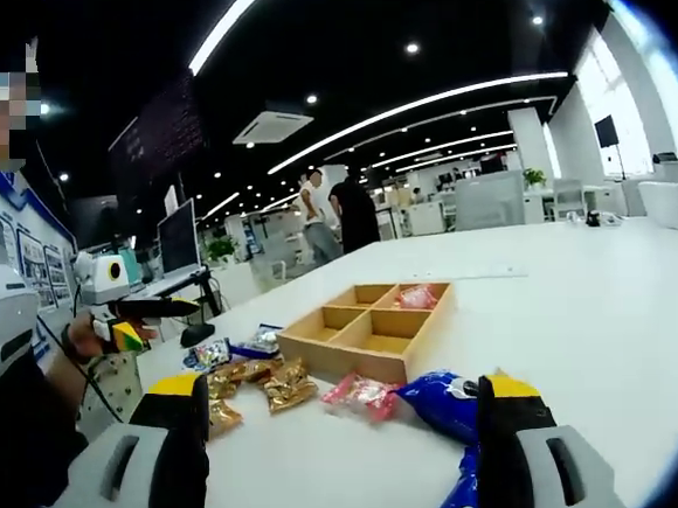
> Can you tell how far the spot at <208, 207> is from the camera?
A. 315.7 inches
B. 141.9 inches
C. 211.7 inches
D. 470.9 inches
C.
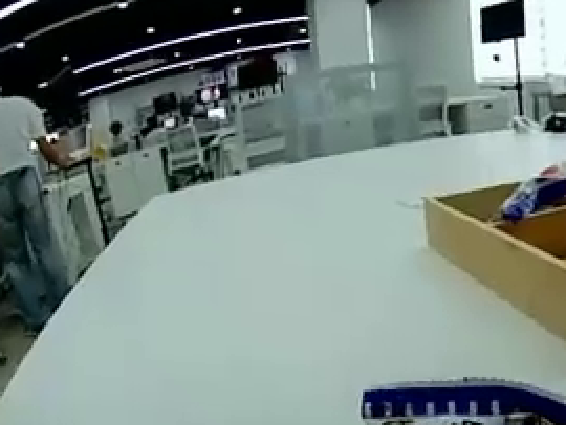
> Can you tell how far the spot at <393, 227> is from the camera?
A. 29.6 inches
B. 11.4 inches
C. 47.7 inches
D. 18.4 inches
D.
